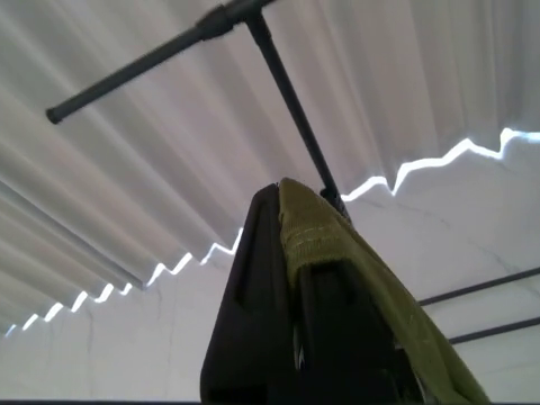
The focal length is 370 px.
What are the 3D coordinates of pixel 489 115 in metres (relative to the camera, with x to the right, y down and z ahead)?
(0.829, -0.328, 1.391)

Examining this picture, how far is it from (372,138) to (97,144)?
106.7cm

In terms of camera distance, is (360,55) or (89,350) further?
(89,350)

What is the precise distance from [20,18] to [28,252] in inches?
43.05

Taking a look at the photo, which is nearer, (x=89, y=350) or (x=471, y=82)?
(x=471, y=82)

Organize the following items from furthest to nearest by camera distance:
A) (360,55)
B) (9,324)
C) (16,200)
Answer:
1. (9,324)
2. (16,200)
3. (360,55)

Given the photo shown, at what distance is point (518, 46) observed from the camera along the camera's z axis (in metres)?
1.234

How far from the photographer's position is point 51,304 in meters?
1.964

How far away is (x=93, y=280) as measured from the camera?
1.857 metres

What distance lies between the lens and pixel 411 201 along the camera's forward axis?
1527mm

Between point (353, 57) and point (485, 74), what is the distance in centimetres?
47.3

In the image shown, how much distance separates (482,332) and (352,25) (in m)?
1.031

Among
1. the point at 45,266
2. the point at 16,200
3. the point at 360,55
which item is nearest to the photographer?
the point at 360,55

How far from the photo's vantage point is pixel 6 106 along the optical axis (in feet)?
3.866

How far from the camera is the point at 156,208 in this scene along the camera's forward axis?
1589mm

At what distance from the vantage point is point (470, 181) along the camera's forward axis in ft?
4.823

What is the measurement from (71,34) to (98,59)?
100 mm

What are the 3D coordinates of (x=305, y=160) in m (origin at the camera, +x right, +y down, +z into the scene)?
(0.151, -0.174, 1.509)

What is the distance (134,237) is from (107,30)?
0.945 metres

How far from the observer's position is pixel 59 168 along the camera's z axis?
1374 mm

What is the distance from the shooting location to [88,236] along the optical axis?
163.7cm

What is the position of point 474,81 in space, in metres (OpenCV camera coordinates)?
(0.729, -0.431, 1.315)
